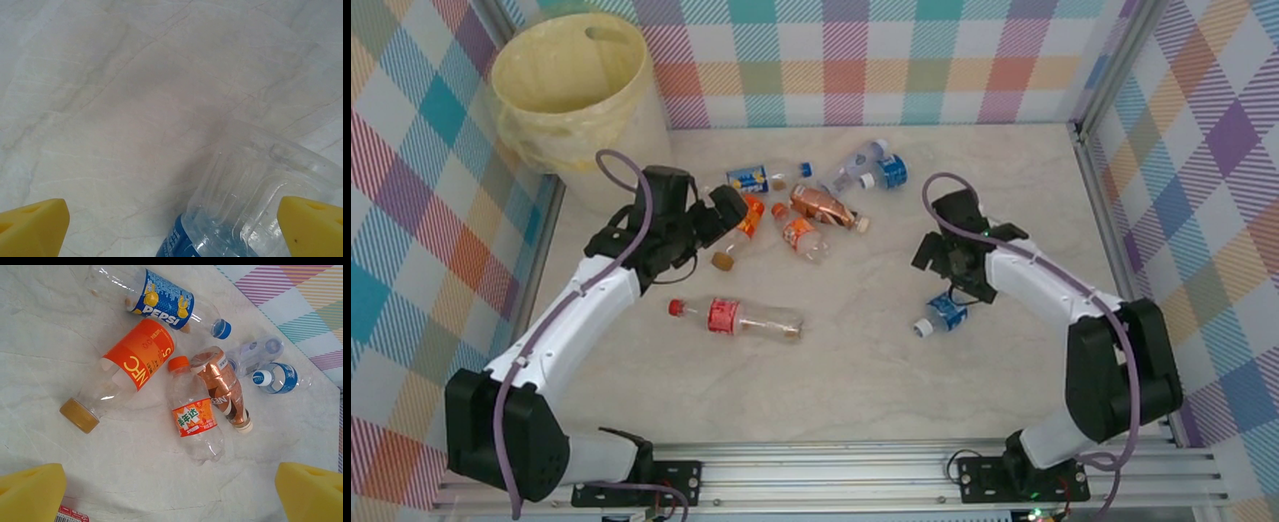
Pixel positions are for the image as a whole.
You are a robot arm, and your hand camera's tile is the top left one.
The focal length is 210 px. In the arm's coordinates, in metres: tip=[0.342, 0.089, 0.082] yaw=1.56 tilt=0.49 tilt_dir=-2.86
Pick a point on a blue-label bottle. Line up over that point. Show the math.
Blue-label bottle: pixel (252, 199)
Spot straight below the gripper: (185, 175)
Offset right in the image ≈ 0.049 m
Offset up in the image ≈ -0.017 m
Image right, in the arm's axes = (cos(yaw), sin(yaw)) = (cos(1.56), sin(1.56)) = (0.011, 1.000)
Image up, in the arm's axes = (-sin(yaw), cos(yaw)) = (-1.000, 0.011)
Move = offset right * image right + offset up * image up = 0.049 * (0.011, 1.000) + (-0.017) * (-1.000, 0.011) = (0.018, 0.049) m
Target = tip + move = (0.342, 0.089) + (0.018, 0.049) = (0.360, 0.138) m
Distance to move = sqrt(0.018^2 + 0.049^2) = 0.052 m
Lined up before the move (within 0.02 m)? 0.052 >= 0.02, so no
